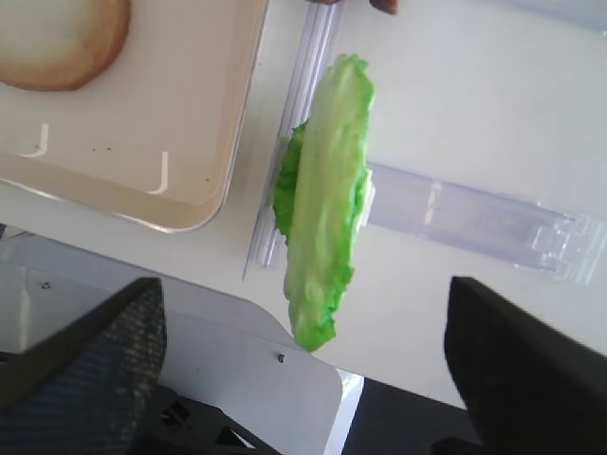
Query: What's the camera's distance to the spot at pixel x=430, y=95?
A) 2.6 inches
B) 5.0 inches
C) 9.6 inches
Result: C)
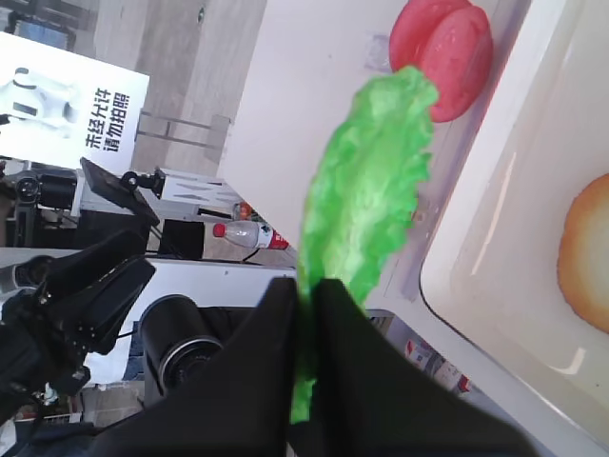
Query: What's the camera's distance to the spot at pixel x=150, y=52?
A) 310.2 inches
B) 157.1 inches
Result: B)
